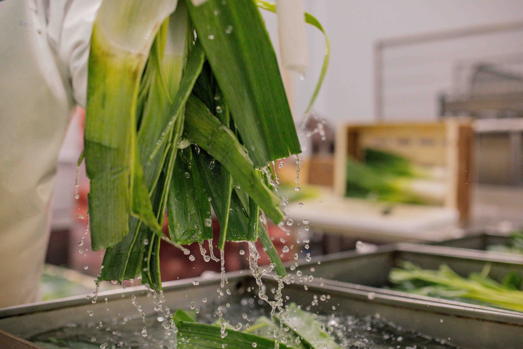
From the viewpoint of this photo, the green leek leaf near (228, 154) is 0.83 metres away.
